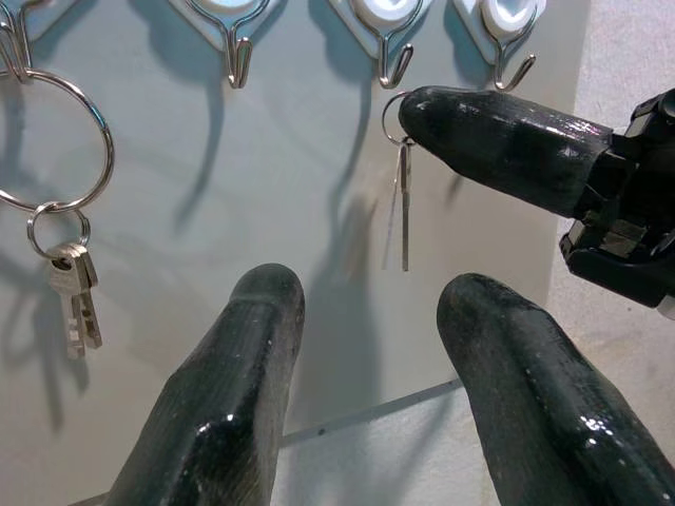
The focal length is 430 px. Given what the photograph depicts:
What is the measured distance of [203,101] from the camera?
0.150 m

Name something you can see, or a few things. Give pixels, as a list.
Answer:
- small key ring [392,115]

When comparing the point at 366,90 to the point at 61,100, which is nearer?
the point at 61,100

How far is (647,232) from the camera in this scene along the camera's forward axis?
0.125 m

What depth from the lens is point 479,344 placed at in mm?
82

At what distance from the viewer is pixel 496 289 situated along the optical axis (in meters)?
0.088

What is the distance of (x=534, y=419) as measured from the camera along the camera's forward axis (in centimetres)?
6.2

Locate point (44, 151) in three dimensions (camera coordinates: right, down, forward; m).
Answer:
(-0.095, -0.032, 0.134)

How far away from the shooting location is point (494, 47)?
0.636 feet

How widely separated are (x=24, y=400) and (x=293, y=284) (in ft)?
0.424

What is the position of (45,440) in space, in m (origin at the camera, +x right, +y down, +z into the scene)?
(-0.114, 0.072, 0.162)

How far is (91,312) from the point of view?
149 mm

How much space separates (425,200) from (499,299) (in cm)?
12.7

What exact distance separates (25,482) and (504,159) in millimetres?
212

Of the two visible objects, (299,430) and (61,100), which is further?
(299,430)

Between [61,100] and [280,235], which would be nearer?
[61,100]

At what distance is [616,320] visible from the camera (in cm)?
31.6

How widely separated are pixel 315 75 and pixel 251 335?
126 mm
